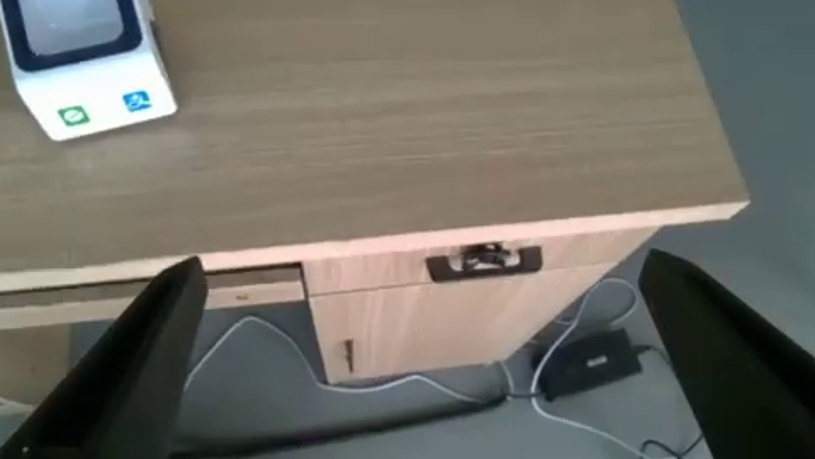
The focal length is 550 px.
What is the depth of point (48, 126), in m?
0.399
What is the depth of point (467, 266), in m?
0.480
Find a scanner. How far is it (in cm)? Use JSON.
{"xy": [80, 56], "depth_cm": 36.6}
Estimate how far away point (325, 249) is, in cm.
40.8
